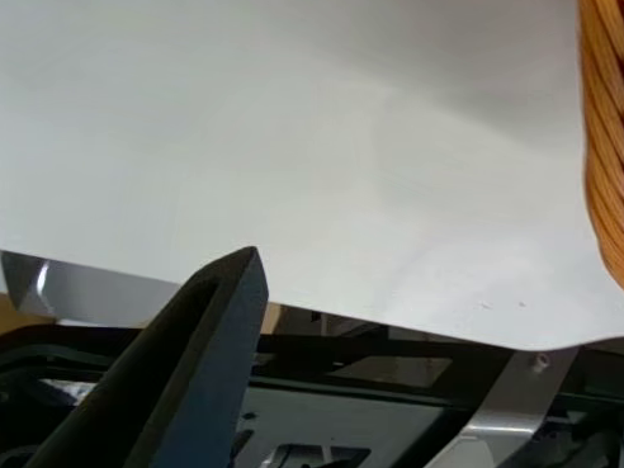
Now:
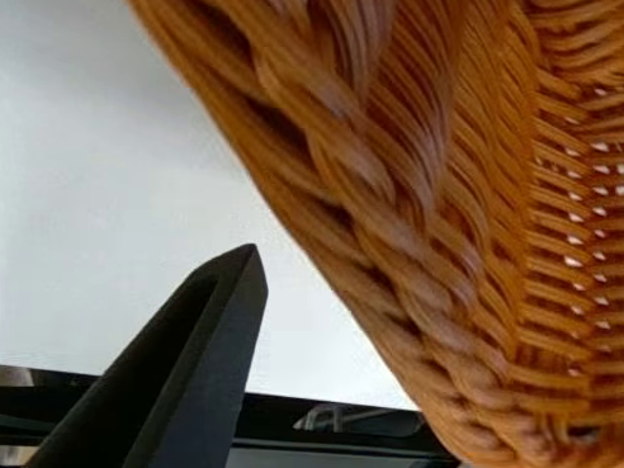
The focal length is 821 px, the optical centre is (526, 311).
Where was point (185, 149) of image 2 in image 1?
[310, 37]
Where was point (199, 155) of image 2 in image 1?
[320, 45]
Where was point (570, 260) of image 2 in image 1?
out of view
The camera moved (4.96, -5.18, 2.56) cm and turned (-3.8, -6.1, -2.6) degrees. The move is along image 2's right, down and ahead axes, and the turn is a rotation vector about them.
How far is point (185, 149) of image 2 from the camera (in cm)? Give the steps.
Match in image 1: (310, 37)
Lens distortion: small
Corrected for the turn = (310, 37) rotated by (3.8, 6.1, 2.6) degrees = (411, -26)
Parallax in x = 411 - 185 = 226 px
Pixels from centre = 411 - 526 = -115 px
Depth = (focal length * move right - pixels from centre * move ahead) / parallax = (821 * 4.96 - (-115) * 2.56) / 226 = (4072.16 - (-294.4)) / 226 = 4366.56 / 226 = 19.3 cm
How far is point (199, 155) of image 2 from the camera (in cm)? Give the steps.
Match in image 1: (320, 45)
Lens distortion: small
Corrected for the turn = (320, 45) rotated by (3.8, 6.1, 2.6) degrees = (420, -18)
Parallax in x = 420 - 199 = 221 px
Pixels from centre = 420 - 526 = -106 px
Depth = (focal length * move right - pixels from centre * move ahead) / parallax = (821 * 4.96 - (-106) * 2.56) / 221 = (4072.16 - (-271.36)) / 221 = 4343.52 / 221 = 19.7 cm
